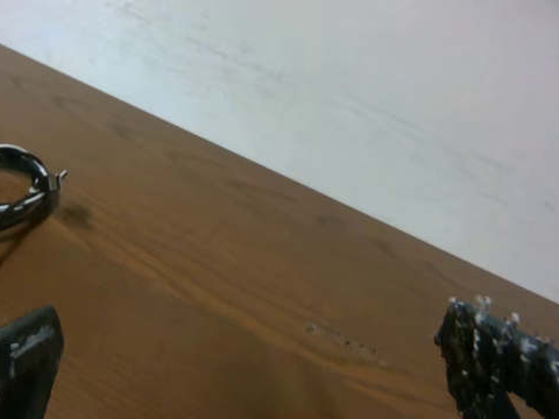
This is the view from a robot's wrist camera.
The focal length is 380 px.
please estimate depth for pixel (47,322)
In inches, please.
3.3 inches

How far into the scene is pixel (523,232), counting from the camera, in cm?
59.6 centimeters

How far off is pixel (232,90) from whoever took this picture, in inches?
23.4 inches

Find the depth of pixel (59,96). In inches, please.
22.1 inches

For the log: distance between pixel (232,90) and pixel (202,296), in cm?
37.1 centimeters

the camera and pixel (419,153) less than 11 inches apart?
no

